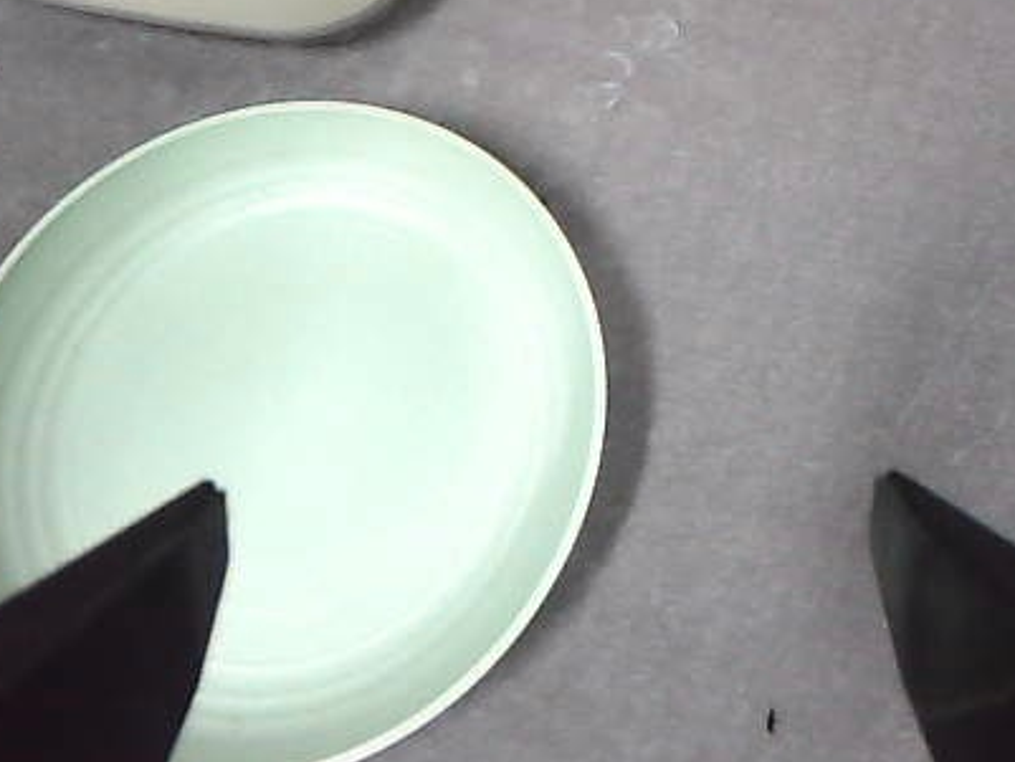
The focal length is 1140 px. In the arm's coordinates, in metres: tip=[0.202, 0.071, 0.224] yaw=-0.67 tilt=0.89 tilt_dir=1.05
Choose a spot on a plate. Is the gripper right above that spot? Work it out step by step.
Plate: pixel (312, 307)
Where the gripper would land: (691, 728)
Error right in the picture ≈ -0.111 m
Error up in the picture ≈ 0.122 m
Picture right, in the arm's axes = (cos(yaw), sin(yaw)) = (cos(-0.67), sin(-0.67)) = (0.784, -0.621)
Picture up, in the arm's axes = (-sin(yaw), cos(yaw)) = (0.621, 0.784)
Move = error right × picture right + error up × picture up = -0.111 × (0.784, -0.621) + 0.122 × (0.621, 0.784) = (-0.011, 0.165) m
New position = tip + move = (0.202, 0.071) + (-0.011, 0.165) = (0.191, 0.236) m
Length of the move = √((-0.011)² + 0.165²) = 0.165 m
Lined up (within 0.02 m)? 0.165 ≥ 0.02, so no
